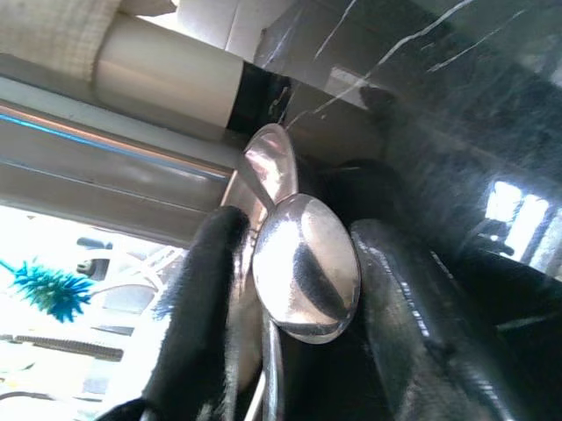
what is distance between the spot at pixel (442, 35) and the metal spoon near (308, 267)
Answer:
9.0 cm.
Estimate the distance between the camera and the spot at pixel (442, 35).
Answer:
11.8 cm.
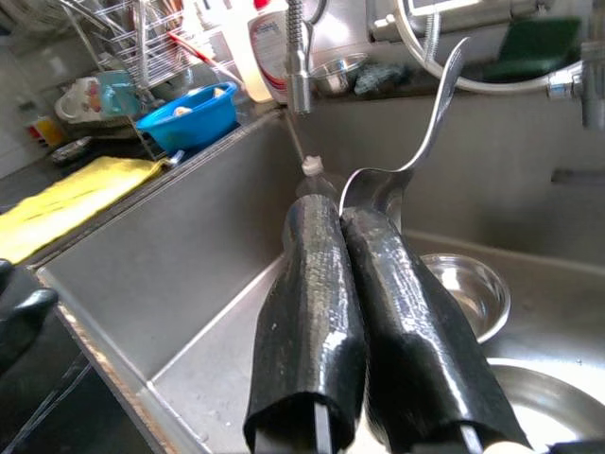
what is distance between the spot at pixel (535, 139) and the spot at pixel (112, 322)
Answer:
52.9 cm.
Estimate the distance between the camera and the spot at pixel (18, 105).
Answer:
86.8 cm.
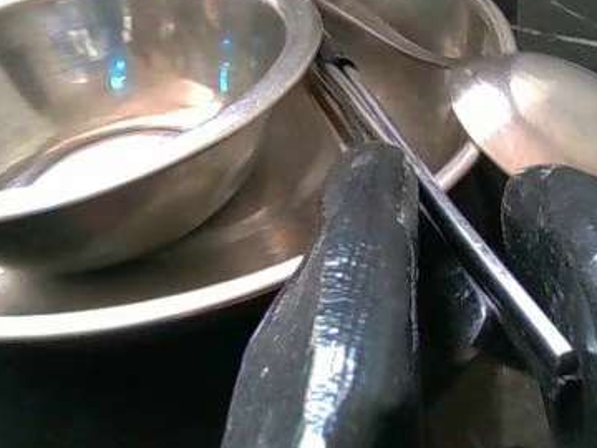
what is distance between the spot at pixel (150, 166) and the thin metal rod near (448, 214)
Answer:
5.6 cm.
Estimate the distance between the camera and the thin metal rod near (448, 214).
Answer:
10.7 cm.
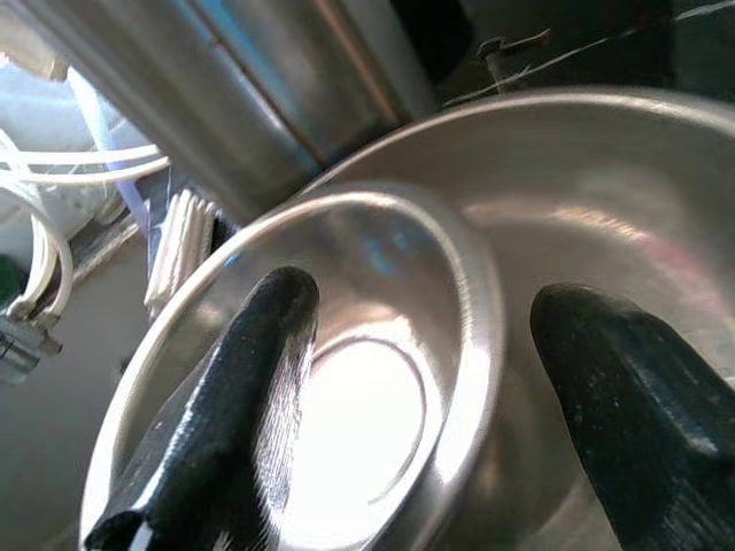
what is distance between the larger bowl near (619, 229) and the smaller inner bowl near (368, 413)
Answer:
8.9 cm.
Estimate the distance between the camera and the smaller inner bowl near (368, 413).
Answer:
13.7 cm.
